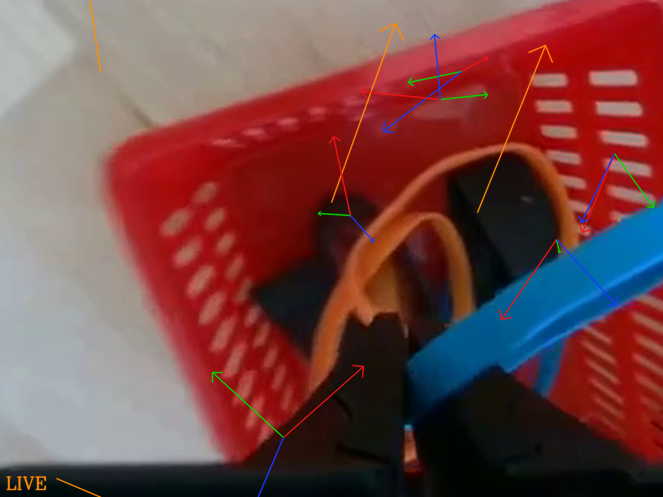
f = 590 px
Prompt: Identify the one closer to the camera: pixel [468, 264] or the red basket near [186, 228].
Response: The red basket near [186, 228]

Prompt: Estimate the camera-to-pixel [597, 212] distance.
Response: 15.1 centimetres

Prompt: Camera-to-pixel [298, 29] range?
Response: 15.5 centimetres

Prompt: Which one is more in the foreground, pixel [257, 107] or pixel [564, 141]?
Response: Pixel [257, 107]

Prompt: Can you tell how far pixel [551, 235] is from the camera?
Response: 15.4 centimetres

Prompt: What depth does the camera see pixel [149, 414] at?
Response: 18.5 centimetres

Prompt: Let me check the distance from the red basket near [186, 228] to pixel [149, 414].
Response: 8.2 centimetres

